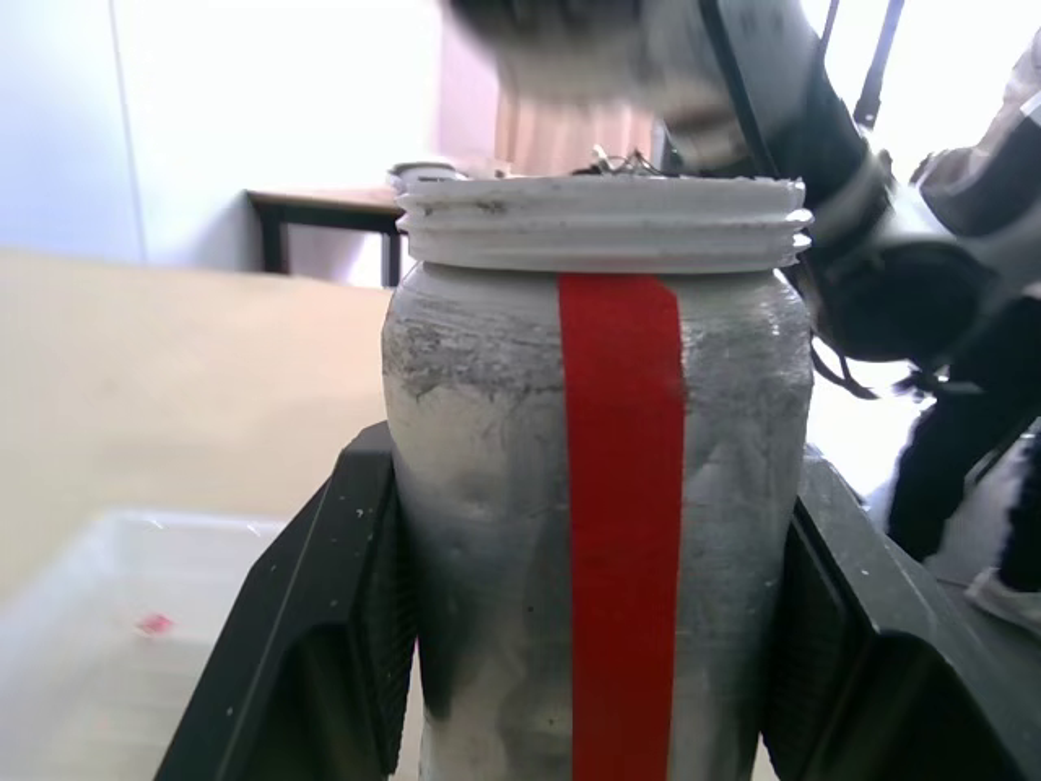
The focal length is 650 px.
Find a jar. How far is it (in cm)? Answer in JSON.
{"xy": [490, 490], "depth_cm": 6.2}
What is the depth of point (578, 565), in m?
0.060
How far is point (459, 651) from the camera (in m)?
0.070
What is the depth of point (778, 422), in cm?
6.2
